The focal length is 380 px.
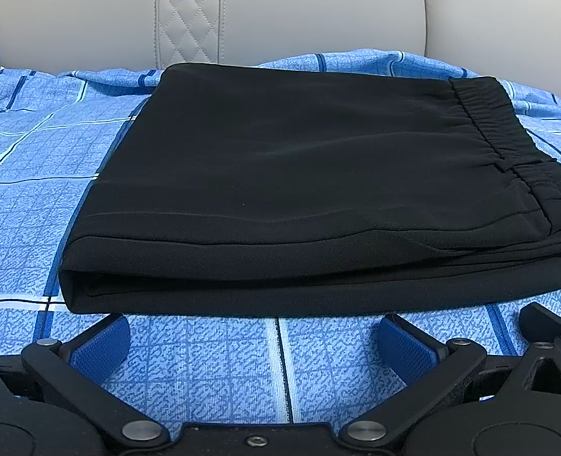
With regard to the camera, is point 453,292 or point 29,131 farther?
point 29,131

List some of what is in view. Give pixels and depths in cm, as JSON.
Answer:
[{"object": "black folded pants", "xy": [309, 191], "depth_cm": 18.3}]

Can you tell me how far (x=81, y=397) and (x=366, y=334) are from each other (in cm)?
11.3

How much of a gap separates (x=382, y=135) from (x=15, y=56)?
0.518 metres

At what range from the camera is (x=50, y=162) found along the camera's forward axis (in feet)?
0.800

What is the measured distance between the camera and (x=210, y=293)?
14.9 centimetres

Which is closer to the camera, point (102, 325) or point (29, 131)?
point (102, 325)

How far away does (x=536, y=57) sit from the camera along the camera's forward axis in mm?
464

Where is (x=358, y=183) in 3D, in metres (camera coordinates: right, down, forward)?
(0.040, -0.022, 0.191)

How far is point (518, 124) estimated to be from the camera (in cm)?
24.9

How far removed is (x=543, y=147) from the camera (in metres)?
0.317

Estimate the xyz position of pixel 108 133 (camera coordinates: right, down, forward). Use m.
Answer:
(-0.143, -0.079, 0.290)

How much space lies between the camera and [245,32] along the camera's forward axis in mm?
431

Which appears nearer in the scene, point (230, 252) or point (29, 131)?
point (230, 252)

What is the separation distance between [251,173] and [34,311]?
0.127m

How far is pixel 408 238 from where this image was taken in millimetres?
154

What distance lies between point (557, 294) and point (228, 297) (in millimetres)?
173

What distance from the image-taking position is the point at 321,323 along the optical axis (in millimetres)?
153
